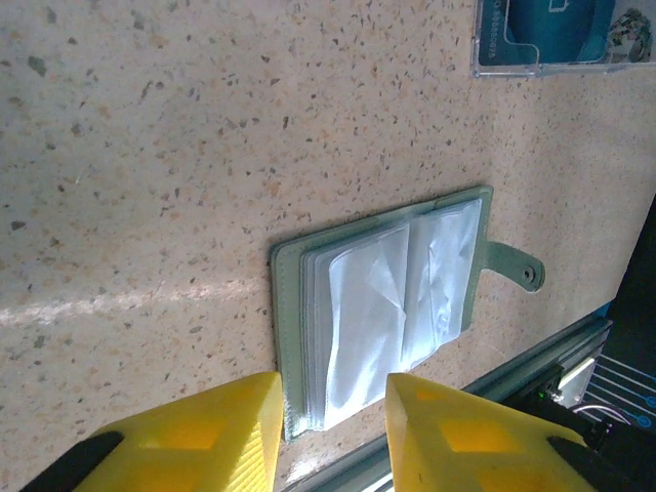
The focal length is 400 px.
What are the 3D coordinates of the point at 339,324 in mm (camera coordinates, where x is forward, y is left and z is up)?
(175, -5, -34)

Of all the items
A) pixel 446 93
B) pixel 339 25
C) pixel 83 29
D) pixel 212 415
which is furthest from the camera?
pixel 446 93

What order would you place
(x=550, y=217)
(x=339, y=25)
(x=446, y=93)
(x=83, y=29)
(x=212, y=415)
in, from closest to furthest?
(x=212, y=415) → (x=83, y=29) → (x=339, y=25) → (x=446, y=93) → (x=550, y=217)

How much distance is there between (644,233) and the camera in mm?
603

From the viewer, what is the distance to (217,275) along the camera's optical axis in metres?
0.145

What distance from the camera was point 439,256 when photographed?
0.219 m

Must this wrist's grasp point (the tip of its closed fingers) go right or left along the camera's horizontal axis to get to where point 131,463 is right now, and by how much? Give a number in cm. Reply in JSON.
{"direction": "left", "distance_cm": 2.9}

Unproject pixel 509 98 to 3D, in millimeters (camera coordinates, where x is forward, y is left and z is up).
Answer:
(236, -108, 87)

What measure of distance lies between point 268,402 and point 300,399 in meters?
0.121

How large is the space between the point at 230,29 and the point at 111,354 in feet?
0.359

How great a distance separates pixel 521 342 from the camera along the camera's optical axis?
0.390 m

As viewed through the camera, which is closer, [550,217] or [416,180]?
[416,180]

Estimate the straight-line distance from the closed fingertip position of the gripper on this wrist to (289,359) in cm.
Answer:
8.7

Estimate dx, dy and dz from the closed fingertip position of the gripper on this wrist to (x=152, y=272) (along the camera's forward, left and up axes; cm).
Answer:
(3.6, 5.8, 2.6)

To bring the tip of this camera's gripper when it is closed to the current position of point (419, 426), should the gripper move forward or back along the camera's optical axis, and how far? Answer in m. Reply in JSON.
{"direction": "back", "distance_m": 0.028}

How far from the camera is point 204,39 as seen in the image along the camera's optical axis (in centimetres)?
11.7

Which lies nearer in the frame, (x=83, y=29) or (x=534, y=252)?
(x=83, y=29)

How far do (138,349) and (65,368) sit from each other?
0.070ft

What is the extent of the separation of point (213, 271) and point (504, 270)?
19.7 centimetres

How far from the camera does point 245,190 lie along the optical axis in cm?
14.2

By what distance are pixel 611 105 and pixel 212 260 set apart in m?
0.379

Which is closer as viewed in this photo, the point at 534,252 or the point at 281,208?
the point at 281,208

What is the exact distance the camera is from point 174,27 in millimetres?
111

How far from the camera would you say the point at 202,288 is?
0.143 metres

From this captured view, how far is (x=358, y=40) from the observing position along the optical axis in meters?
0.153

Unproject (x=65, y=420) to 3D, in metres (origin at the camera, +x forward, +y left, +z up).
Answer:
(0.126, 0.084, -0.056)

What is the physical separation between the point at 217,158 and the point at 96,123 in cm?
3.6
